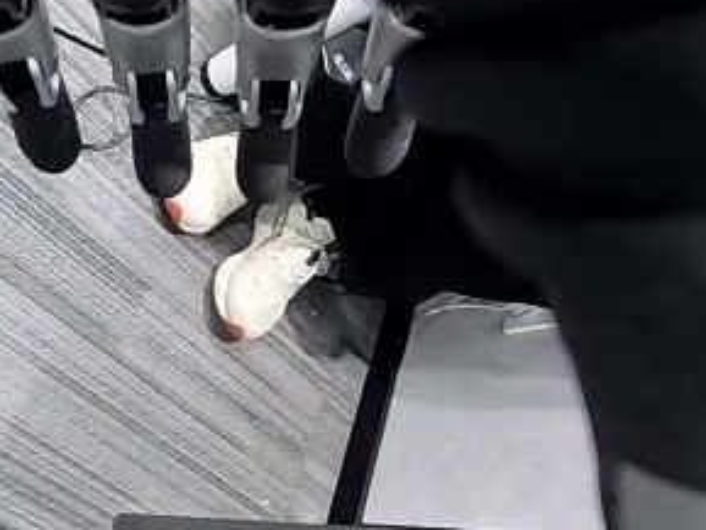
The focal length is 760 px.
please estimate depth for pixel (624, 367)
In millimetres, please.

In this image, the depth of pixel (624, 367) is roughly 72 millimetres.

How long would a straight line from pixel (1, 177) to pixel (206, 262) be (millimetres)?

The distance of pixel (1, 177) from pixel (206, 262) is about 260 millimetres.

I want to know how far pixel (189, 377) is from the camera. In millimetres, please.

In this image, the depth of pixel (189, 377) is roughly 827 millimetres.

Is pixel (162, 111) further away from the camera than pixel (206, 262)?

No.

